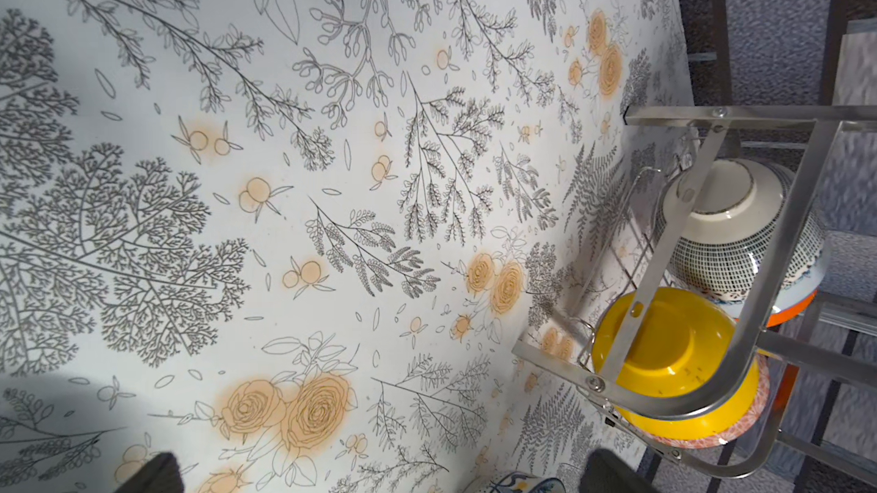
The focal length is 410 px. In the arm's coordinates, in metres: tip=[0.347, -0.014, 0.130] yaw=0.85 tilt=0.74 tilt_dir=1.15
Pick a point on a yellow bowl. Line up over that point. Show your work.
Yellow bowl: pixel (687, 331)
Going straight down, the gripper lands at: (206, 307)
Error right in the picture ~ 0.283 m
Error up in the picture ~ -0.065 m
Picture right, in the arm's axes = (cos(yaw), sin(yaw)) = (cos(0.85), sin(0.85)) = (0.660, 0.751)
Picture up, in the arm's axes = (-sin(yaw), cos(yaw)) = (-0.751, 0.660)
Move = error right * picture right + error up * picture up = 0.283 * (0.660, 0.751) + (-0.065) * (-0.751, 0.660) = (0.236, 0.170) m
New position = tip + move = (0.347, -0.014) + (0.236, 0.170) = (0.583, 0.156) m
Length of the move = sqrt(0.236**2 + 0.170**2) = 0.291 m
Already lined up (within 0.02 m)? 0.291 >= 0.02, so no
